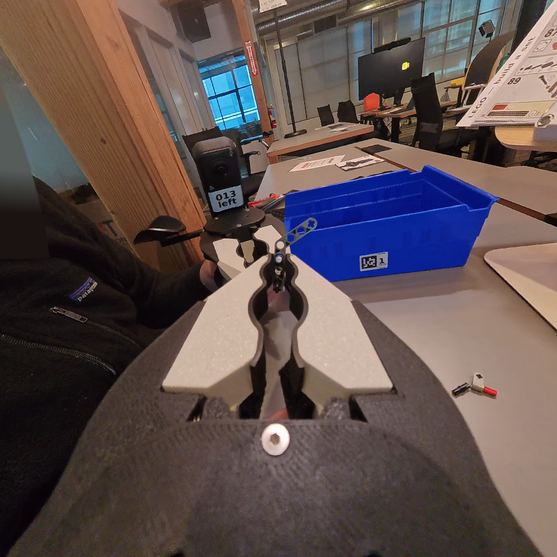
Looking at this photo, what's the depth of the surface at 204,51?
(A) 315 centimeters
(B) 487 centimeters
(B) 487 centimeters
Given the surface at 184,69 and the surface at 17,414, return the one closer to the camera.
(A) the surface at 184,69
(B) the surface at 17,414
(B) the surface at 17,414
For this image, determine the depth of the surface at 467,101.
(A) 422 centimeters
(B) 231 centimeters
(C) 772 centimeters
(B) 231 centimeters
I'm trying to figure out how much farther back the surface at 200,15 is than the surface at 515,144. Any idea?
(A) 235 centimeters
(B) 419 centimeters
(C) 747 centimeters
(B) 419 centimeters
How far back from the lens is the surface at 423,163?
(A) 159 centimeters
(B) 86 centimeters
(B) 86 centimeters
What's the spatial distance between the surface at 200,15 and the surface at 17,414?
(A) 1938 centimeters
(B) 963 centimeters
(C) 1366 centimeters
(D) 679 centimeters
(D) 679 centimeters
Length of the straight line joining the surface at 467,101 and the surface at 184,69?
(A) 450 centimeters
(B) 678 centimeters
(A) 450 centimeters
